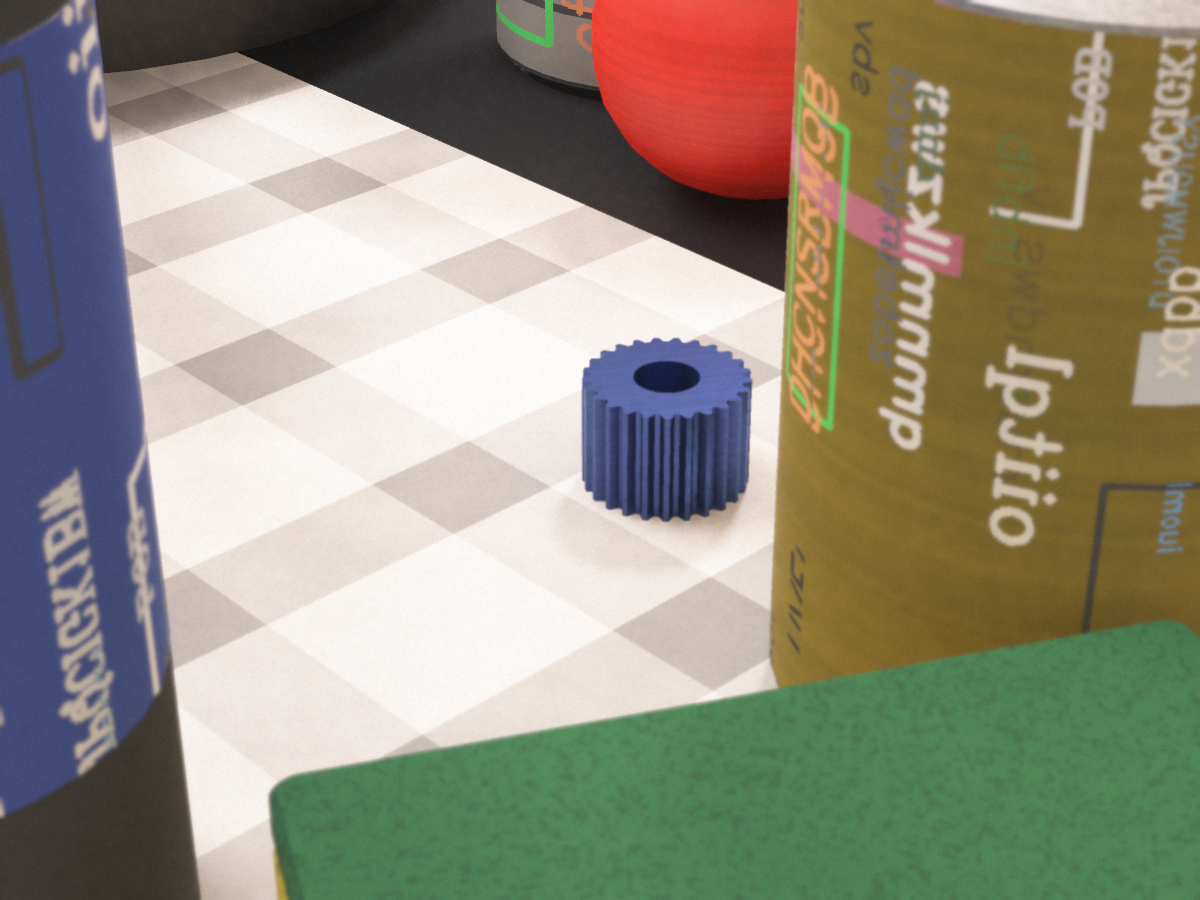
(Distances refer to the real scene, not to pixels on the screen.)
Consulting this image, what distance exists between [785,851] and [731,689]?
9.0 cm

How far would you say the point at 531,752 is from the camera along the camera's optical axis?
225 mm

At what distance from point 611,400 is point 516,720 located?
0.193 ft

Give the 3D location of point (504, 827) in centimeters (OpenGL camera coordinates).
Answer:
(-0.9, -3.6, -21.5)

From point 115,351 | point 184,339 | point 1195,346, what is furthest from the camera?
point 184,339

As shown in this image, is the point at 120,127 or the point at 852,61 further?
the point at 120,127

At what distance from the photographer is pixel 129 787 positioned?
0.231m

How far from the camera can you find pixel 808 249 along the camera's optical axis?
25.9 centimetres

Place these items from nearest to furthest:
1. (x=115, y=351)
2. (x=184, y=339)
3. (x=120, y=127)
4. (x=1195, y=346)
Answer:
(x=115, y=351), (x=1195, y=346), (x=184, y=339), (x=120, y=127)

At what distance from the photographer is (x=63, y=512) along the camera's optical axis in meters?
0.210

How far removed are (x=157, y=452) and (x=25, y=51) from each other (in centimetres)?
17.1

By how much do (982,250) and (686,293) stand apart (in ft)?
0.563

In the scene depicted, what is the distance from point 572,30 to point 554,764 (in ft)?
0.922

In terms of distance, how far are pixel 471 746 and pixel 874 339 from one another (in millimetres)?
65

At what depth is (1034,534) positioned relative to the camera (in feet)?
0.815

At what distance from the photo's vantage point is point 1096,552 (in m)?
0.248

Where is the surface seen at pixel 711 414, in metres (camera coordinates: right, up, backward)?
(0.016, 0.005, -0.330)

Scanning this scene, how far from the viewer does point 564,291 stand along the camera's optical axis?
1.330ft

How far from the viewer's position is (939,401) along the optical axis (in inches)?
9.70

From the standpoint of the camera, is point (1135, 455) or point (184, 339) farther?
point (184, 339)

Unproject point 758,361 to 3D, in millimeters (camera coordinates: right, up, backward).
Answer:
(27, 15, -382)

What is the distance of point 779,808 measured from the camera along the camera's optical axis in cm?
21.7

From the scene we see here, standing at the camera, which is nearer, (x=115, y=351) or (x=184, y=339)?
(x=115, y=351)
